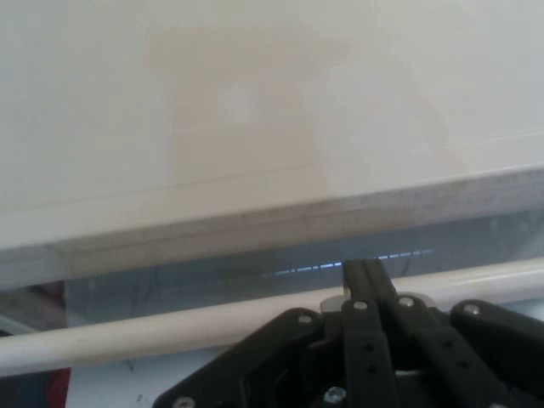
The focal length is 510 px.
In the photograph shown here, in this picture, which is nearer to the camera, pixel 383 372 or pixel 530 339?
pixel 383 372

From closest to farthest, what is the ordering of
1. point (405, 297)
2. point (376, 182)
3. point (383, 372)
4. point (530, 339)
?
point (383, 372) → point (530, 339) → point (405, 297) → point (376, 182)

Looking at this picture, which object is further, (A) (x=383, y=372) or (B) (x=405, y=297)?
(B) (x=405, y=297)

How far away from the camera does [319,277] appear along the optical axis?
0.54 meters

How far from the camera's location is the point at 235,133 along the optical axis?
27.0cm

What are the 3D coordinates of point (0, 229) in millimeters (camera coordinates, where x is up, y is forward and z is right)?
(-13, 255, -133)

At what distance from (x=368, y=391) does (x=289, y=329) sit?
0.115 feet

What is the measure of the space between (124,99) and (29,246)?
0.09 meters

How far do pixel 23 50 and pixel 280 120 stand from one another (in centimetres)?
15.7

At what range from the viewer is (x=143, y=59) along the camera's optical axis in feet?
0.96

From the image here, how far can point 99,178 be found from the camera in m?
0.26

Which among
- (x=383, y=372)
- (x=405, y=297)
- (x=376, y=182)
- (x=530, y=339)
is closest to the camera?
(x=383, y=372)

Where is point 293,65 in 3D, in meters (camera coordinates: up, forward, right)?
(0.076, 0.285, 0.012)

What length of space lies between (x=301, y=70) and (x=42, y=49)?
14.9 cm

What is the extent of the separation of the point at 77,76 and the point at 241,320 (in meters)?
0.16

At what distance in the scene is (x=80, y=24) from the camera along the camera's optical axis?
1.000 feet

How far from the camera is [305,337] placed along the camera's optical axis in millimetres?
127

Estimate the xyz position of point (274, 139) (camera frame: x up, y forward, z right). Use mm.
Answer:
(33, 267, 1)

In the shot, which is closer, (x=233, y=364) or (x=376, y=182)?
(x=233, y=364)

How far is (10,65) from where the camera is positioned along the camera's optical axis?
29.5 centimetres

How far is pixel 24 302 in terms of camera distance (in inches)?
12.65

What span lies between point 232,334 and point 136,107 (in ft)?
0.43

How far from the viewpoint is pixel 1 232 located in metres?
0.25
